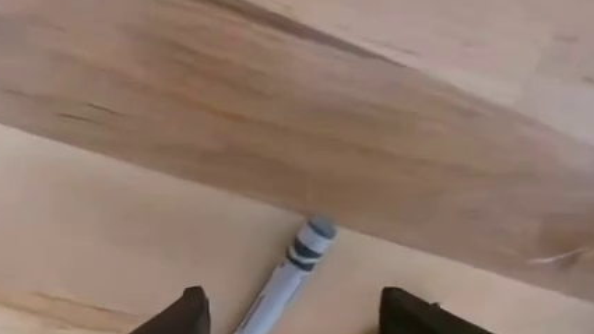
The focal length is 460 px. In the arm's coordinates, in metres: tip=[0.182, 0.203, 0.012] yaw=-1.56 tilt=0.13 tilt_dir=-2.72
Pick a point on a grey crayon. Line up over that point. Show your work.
Grey crayon: pixel (267, 310)
Where the gripper would land: (292, 259)
Error right in the image ≈ -0.007 m
Error up in the image ≈ -0.018 m
Image right, in the arm's axes = (cos(yaw), sin(yaw)) = (cos(-1.56), sin(-1.56)) = (0.011, -1.000)
Image up, in the arm's axes = (-sin(yaw), cos(yaw)) = (1.000, 0.011)
Move = error right × image right + error up × image up = -0.007 × (0.011, -1.000) + (-0.018) × (1.000, 0.011) = (-0.018, 0.007) m
New position = tip + move = (0.182, 0.203) + (-0.018, 0.007) = (0.164, 0.210) m
Distance to move = √((-0.018)² + 0.007²) = 0.019 m
Lined up to begin with (within 0.02 m)? 0.019 < 0.02, so yes
